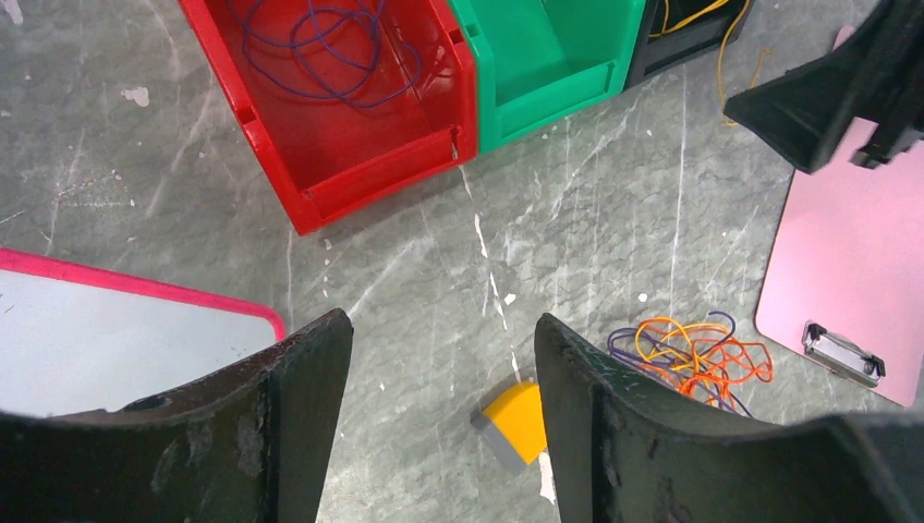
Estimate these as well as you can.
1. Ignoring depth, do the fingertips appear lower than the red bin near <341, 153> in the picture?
yes
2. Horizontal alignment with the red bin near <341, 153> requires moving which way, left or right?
left
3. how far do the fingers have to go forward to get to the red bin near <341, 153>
16.3 centimetres
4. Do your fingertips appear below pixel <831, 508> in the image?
no
